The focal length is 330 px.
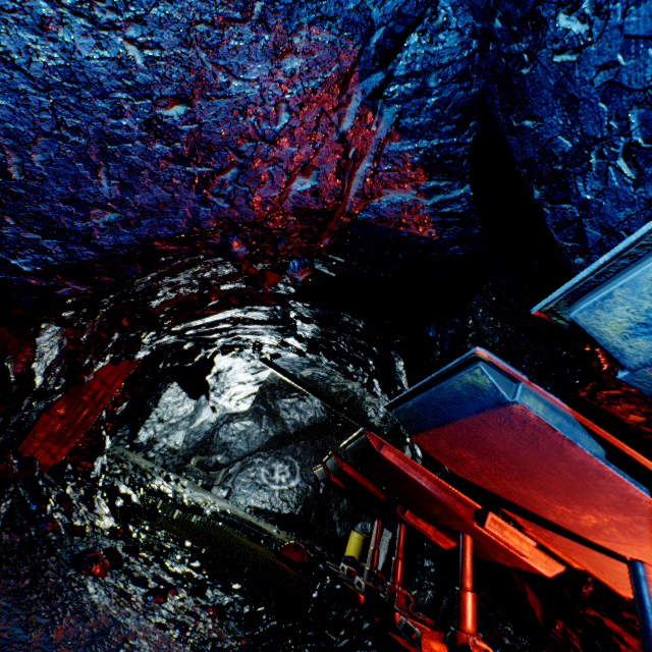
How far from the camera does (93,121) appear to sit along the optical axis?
5.09 feet

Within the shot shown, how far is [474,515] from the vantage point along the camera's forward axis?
441cm

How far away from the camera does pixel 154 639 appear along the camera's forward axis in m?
2.13

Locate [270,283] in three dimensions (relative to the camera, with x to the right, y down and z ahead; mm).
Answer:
(-490, -373, 2875)

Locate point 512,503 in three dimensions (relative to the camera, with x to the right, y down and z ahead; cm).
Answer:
(183, 174, 319)

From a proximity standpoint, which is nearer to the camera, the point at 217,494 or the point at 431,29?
the point at 431,29

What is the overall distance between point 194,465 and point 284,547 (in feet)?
26.8

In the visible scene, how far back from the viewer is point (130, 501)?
19.0 ft

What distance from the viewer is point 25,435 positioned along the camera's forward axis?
405 centimetres

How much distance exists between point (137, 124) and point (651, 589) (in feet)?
15.4

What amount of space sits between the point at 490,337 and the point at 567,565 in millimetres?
4723

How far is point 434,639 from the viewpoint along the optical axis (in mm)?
4125

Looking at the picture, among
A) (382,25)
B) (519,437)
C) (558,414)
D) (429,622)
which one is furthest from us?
(429,622)

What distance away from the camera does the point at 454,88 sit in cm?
189

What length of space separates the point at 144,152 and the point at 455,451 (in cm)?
338

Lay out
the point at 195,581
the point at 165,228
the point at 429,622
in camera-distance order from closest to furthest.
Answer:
1. the point at 165,228
2. the point at 195,581
3. the point at 429,622

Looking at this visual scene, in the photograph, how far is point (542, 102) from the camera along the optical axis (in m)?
1.26

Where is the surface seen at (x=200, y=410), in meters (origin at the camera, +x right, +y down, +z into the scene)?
(-5.37, 3.59, 13.91)

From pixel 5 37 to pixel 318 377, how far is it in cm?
1297

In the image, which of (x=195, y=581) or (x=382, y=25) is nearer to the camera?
(x=382, y=25)

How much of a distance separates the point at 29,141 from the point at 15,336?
1.89 metres

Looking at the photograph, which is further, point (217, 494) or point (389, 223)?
point (217, 494)

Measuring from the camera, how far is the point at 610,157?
3.79 ft
